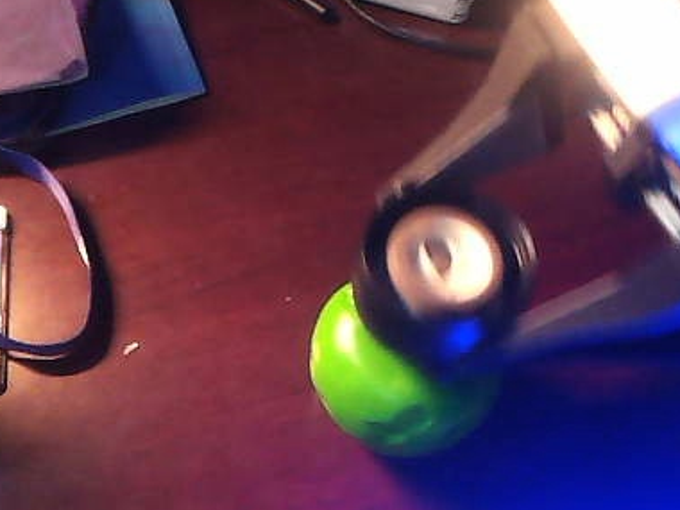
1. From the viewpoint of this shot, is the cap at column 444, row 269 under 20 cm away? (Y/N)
N.
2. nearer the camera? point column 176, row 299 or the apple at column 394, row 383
The apple at column 394, row 383.
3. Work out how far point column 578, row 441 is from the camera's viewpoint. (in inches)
15.1 in.
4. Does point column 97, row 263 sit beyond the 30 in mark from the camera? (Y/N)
N.
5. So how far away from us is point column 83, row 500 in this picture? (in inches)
14.0 in.
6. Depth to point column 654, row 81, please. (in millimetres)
206 mm.
